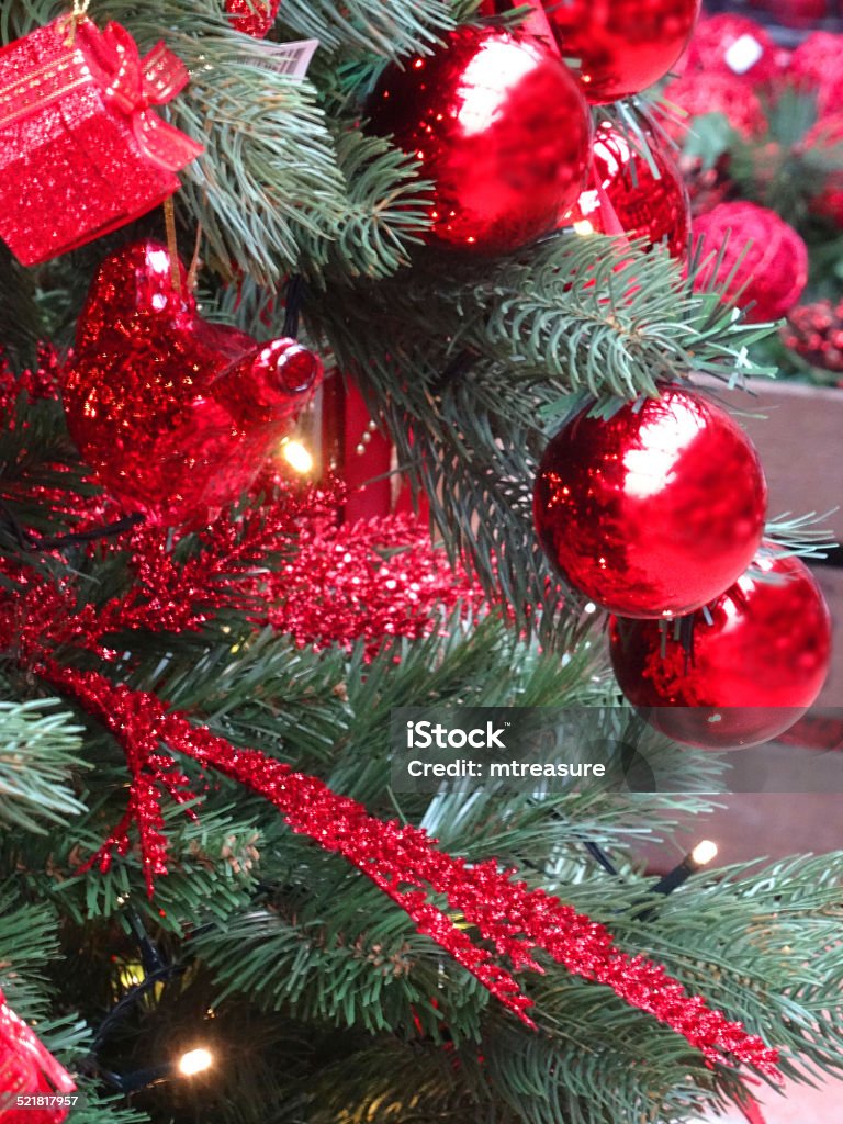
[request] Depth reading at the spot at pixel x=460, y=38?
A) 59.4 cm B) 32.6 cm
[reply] A
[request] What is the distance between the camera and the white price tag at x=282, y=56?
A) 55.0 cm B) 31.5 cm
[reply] A
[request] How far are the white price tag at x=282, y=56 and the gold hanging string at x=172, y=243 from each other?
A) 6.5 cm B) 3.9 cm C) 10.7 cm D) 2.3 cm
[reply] A
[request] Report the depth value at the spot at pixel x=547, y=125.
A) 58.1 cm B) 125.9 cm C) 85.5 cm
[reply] A
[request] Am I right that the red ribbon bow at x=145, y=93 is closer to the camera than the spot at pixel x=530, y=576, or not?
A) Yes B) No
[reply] A
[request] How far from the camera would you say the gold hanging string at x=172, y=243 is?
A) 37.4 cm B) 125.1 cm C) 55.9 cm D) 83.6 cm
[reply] C
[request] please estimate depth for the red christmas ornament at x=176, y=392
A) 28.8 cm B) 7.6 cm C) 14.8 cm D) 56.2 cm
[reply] D
